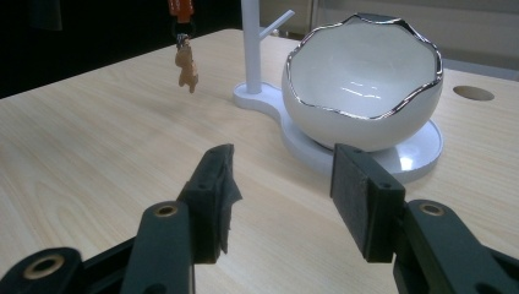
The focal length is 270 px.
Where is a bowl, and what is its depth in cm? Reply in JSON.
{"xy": [362, 71], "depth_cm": 27.2}
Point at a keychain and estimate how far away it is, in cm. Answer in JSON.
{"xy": [179, 15], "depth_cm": 28.1}
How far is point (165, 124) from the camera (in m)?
0.32
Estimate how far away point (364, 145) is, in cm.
21.5
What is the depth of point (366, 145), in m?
0.21
